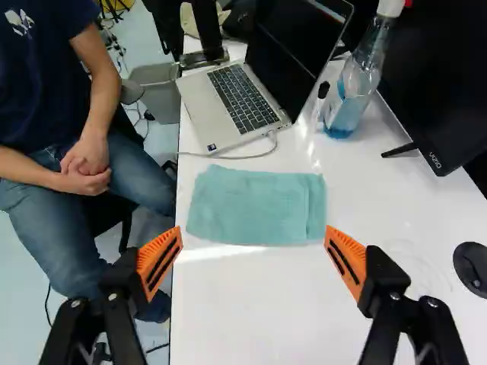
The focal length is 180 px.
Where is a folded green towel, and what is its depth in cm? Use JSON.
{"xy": [256, 204], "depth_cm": 32.9}
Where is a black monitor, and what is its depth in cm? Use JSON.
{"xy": [456, 92], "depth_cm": 26.2}
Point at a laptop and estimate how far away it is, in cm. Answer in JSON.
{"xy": [240, 99], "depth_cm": 47.2}
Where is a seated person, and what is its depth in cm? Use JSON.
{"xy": [91, 163], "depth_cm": 52.6}
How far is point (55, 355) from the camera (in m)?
0.074
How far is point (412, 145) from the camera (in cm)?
35.5
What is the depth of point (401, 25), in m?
0.328
